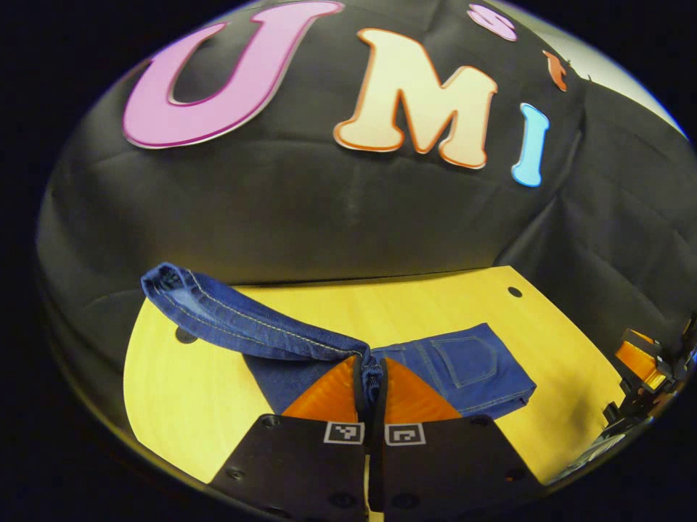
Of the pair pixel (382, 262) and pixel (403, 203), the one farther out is pixel (382, 262).
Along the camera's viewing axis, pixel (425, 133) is 33 centimetres out.
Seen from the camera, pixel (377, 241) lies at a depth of 47 centimetres.
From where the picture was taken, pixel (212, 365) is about 30 centimetres away.
